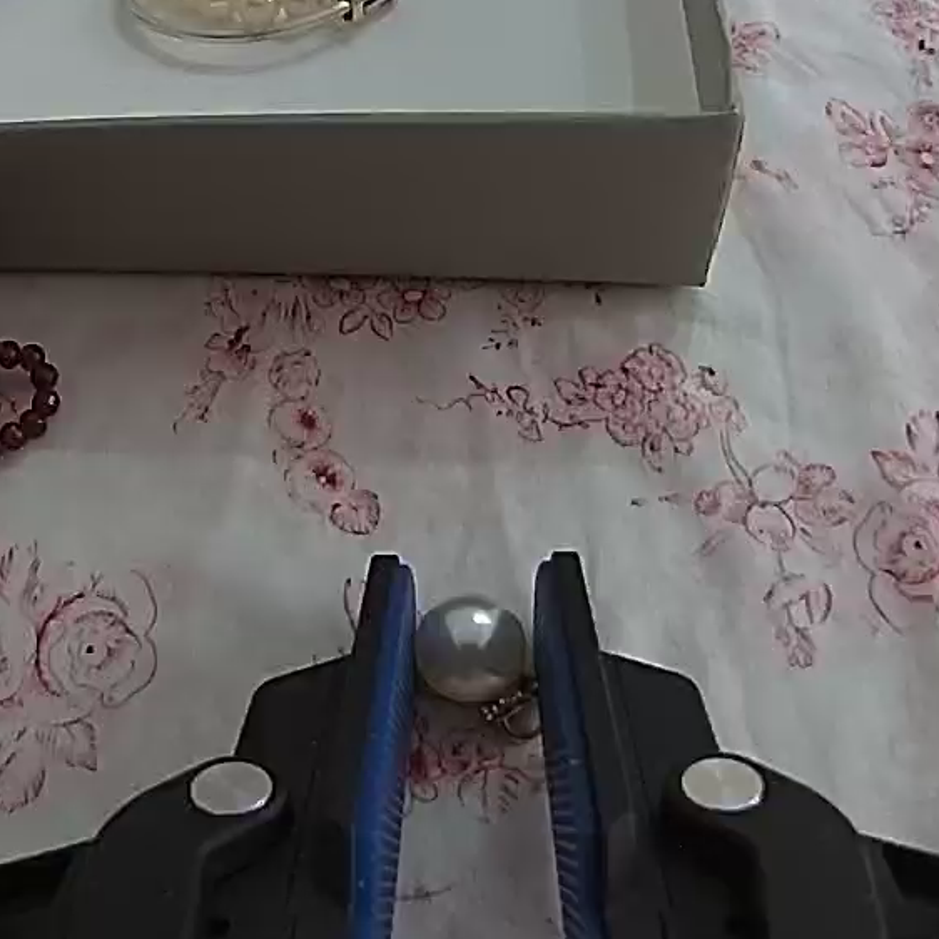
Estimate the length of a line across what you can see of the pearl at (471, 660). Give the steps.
Real size ≈ 1.4 cm
Edges: (471, 595), (471, 705)
Apparent size = 705 − 595 = 110 px
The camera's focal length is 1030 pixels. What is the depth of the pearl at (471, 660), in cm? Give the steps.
Depth = focal length × real size / apparent size = 1030 × 1.4 / 110 = 13.1 cm
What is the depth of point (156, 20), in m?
0.21
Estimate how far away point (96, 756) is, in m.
0.12
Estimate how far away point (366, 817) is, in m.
0.08
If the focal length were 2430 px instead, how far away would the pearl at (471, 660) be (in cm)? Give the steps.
Depth = focal length × real size / apparent size = 2430 × 1.4 / 110 = 30.9 cm
